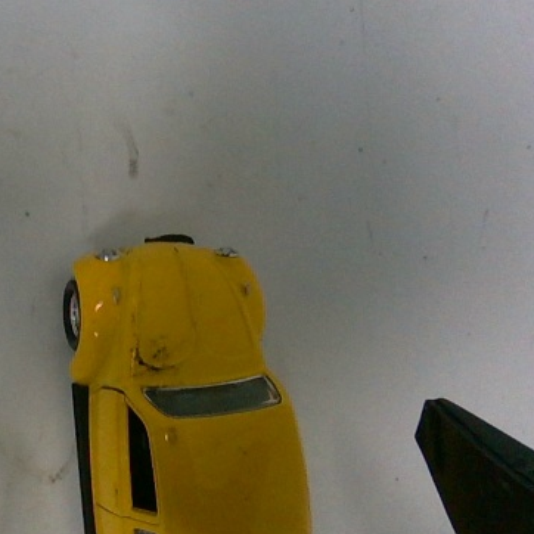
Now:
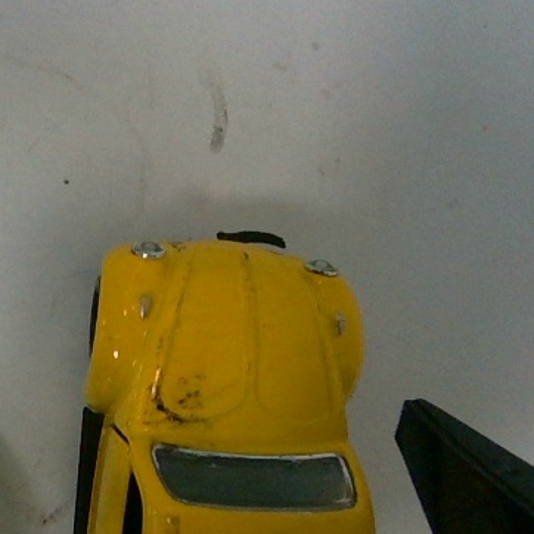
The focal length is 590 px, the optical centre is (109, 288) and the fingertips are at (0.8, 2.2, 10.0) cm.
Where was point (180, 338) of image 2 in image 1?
[145, 312]
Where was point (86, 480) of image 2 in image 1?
[83, 438]
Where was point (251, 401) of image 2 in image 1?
[200, 349]
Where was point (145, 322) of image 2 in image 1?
[117, 306]
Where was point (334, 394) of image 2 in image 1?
[252, 336]
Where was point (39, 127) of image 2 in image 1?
out of view
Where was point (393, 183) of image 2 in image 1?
[259, 188]
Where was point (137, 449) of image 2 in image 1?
[132, 393]
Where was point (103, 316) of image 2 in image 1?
[85, 307]
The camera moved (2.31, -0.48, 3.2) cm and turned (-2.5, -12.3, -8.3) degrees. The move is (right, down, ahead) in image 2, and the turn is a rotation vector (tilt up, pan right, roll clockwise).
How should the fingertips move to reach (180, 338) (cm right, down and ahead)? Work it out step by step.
Match in image 1: (145, 312)
Lens distortion: small
Without the rotation = (145, 312) rotated by (2.5, 12.3, 8.3) degrees = (273, 301)
Disparity in x = 273 - 180 = 93 px
Pixels from centre = 273 - 109 = 164 px
Depth = (focal length · move right - pixels from centre · move ahead) / disparity = (590 · 2.31 - 164 · 3.2) / 93 = (1362.9 - 524.8) / 93 = 838.1 / 93 = 9.0 cm
Right of the camera = (x - centre x) · depth / focal length = (180 - 109) · 9.0 / 590 = 1.1 cm
Down from the camera = (y - centre y) · depth / focal length = (338 - 288) · 9.0 / 590 = 0.8 cm
Offset = (right, down, depth) - fingertips = (1.1, 0.8, 9.0) - (0.8, 2.2, 10.0) = (0.3, -1.4, -1.0) cm
Between the fingers? no
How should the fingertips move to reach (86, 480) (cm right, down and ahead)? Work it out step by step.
Match in image 1: (83, 438)
Lens distortion: small
Without the rotation = (83, 438) rotated by (2.5, 12.3, 8.3) degrees = (190, 416)
Disparity in x = 190 - 86 = 104 px
Pixels from centre = 190 - 109 = 81 px
Depth = (focal length · move right - pixels from centre · move ahead) / disparity = (590 · 2.31 - 81 · 3.2) / 104 = (1362.9 - 259.2) / 104 = 1103.7 / 104 = 10.6 cm
Right of the camera = (x - centre x) · depth / focal length = (86 - 109) · 10.6 / 590 = -0.4 cm
Down from the camera = (y - centre y) · depth / focal length = (480 - 288) · 10.6 / 590 = 3.4 cm
Offset = (right, down, depth) - fingertips = (-0.4, 3.4, 10.6) - (0.8, 2.2, 10.0) = (-1.2, 1.2, 0.6) cm
Between the fingers? maybe
